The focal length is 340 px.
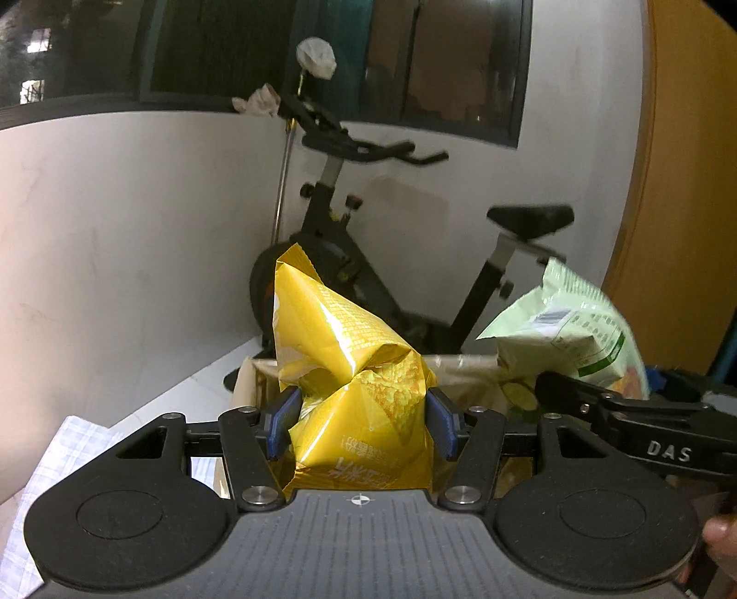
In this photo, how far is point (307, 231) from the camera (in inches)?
45.96

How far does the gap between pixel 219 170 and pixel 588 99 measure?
1369 millimetres

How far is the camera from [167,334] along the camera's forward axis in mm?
1110

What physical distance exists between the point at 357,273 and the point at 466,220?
448 millimetres

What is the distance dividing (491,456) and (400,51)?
164.4 centimetres

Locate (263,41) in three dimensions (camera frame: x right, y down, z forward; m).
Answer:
(-0.462, -1.256, 1.156)

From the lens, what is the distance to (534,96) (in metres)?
0.934

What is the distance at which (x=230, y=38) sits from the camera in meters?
1.005

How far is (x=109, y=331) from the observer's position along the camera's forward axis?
0.877 metres

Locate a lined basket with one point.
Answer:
(461,373)

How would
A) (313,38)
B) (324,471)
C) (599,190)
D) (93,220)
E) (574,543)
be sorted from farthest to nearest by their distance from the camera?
(313,38) → (599,190) → (93,220) → (324,471) → (574,543)

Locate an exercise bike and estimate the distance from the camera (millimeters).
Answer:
(477, 301), 954 millimeters

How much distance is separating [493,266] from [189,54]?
1.321 meters

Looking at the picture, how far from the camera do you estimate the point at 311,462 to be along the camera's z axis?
0.345 ft

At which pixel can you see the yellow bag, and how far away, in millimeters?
(355, 369), 124 millimeters

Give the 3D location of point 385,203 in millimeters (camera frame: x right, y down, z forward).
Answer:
(80, -444, 1314)

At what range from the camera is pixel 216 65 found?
3.330 ft

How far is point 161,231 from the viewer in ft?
3.211

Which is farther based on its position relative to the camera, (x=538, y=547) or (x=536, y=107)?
(x=536, y=107)

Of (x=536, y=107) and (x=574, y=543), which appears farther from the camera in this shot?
(x=536, y=107)
